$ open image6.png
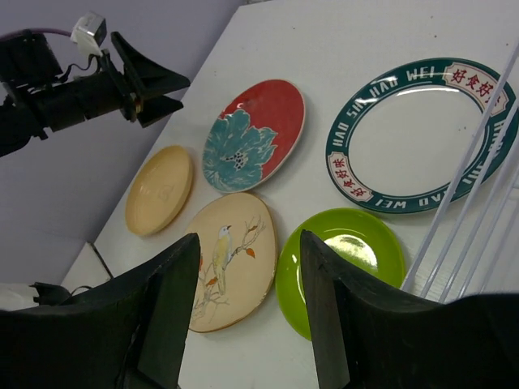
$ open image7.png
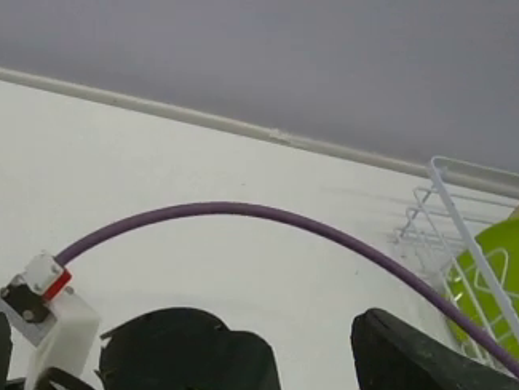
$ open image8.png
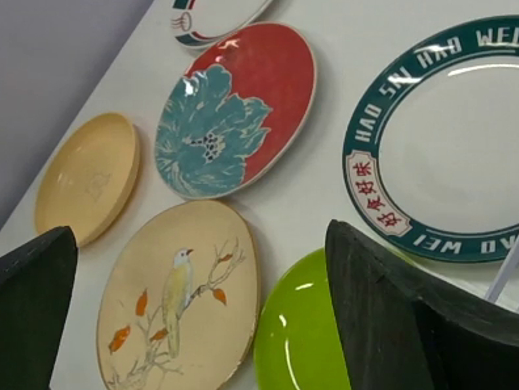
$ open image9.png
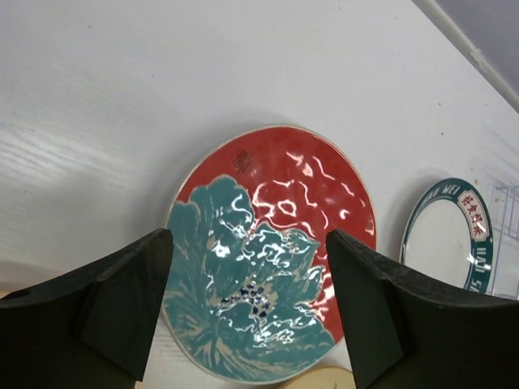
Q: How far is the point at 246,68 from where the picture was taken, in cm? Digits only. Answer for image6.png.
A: 66.4
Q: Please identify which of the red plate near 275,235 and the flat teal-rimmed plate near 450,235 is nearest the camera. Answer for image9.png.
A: red plate
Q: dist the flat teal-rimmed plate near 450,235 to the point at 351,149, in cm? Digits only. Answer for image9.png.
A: 20.6
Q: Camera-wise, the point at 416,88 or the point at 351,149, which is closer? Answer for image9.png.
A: point at 351,149
